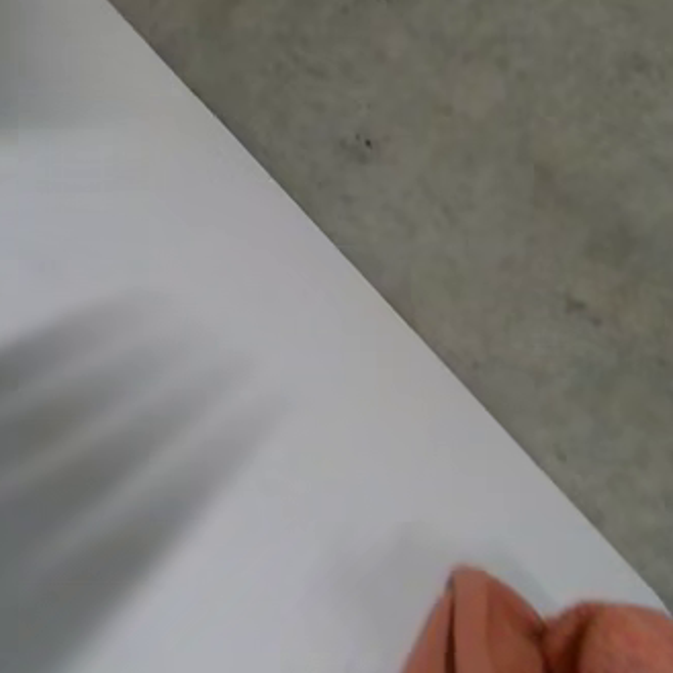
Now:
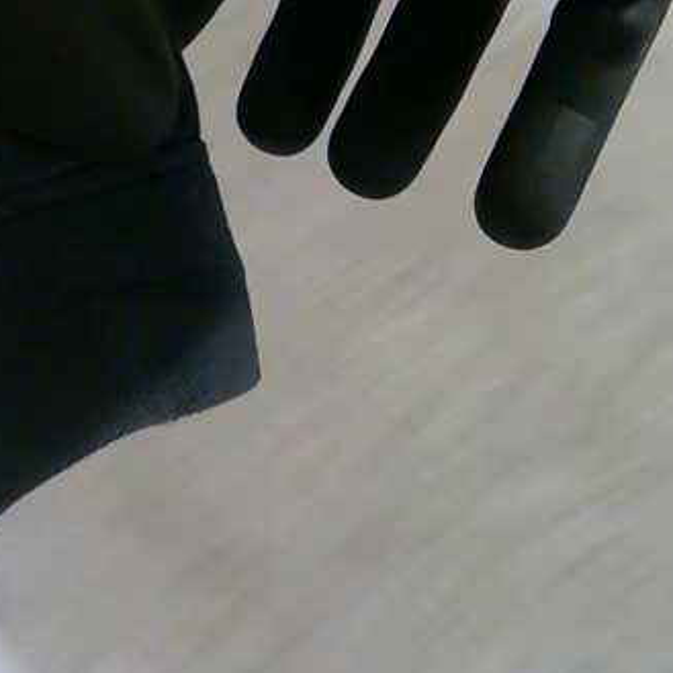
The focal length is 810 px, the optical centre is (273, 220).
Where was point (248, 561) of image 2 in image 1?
[653, 227]
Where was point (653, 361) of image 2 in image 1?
out of view
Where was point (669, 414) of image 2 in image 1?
out of view
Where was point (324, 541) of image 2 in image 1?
out of view
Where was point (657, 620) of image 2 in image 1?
out of view
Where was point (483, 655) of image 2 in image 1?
out of view
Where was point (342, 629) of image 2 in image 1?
out of view
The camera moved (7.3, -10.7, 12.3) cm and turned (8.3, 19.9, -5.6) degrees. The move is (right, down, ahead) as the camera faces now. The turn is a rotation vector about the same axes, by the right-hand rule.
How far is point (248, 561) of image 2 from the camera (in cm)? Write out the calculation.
Match in image 1: (653, 227)
Lens distortion: small
With the camera's turn undone = (653, 227) rotated by (-8.3, -19.9, 5.6) degrees = (342, 361)
Disparity in y = 361 - 561 = -200 px
Pixels from centre = 361 - 220 = 141 px
Depth = (focal length × move down - pixels from centre × move ahead) / disparity = (810 × (-10.7) - 141 × 12.3) / (-200) = (-8667 - 1734.3) / (-200) = -10401.3 / (-200) = 52.0 cm
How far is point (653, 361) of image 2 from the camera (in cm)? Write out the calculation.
Match in image 1: out of view, so can't triangulate
Estimated depth ≈ 51.7 cm
